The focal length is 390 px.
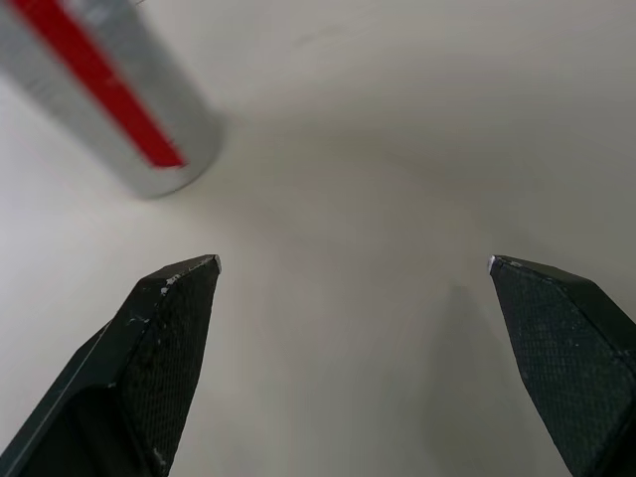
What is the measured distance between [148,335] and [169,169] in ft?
0.362

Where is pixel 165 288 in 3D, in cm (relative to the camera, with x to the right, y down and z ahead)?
(-2.7, 0.9, 7.1)

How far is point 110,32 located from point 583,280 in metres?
0.143

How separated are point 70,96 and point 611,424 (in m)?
0.160

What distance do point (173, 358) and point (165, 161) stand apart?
105 millimetres

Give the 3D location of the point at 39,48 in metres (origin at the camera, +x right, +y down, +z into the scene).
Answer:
(-0.081, -0.056, 0.113)

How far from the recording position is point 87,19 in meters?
0.115

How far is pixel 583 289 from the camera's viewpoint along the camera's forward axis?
7.0cm

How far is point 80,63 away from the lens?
120 mm

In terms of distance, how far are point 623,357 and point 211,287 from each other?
0.083 meters

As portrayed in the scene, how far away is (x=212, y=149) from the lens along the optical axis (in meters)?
0.170

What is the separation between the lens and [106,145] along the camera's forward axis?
142mm

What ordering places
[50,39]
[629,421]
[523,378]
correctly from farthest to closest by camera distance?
[50,39] → [523,378] → [629,421]

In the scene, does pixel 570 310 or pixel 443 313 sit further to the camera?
pixel 443 313

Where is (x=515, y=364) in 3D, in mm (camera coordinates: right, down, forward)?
(46, 29, 89)

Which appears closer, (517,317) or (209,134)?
(517,317)

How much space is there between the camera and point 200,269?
8.9 cm

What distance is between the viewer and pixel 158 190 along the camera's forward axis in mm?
163

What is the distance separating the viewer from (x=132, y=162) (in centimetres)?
15.0

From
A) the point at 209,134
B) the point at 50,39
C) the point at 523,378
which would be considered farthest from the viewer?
the point at 209,134

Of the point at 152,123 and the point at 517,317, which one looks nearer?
the point at 517,317

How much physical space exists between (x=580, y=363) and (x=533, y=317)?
0.015 meters

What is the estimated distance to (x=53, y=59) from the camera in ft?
0.383
